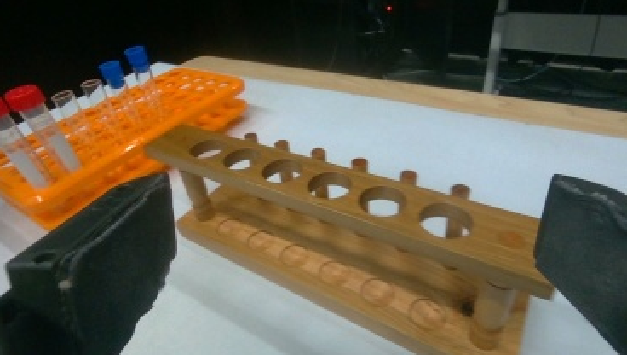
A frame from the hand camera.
> how far away is the point at x=259, y=226 from the camera in this shot
[A] 130.9 cm
[B] 27.4 cm
[C] 59.8 cm
[B]
> Guess how far the point at x=442, y=147 is from the lens.
[A] 35.4 cm
[B] 25.0 cm
[A]
> Would you say the point at x=261, y=75 sits under 100 cm away from the camera?
[A] Yes
[B] No
[A]
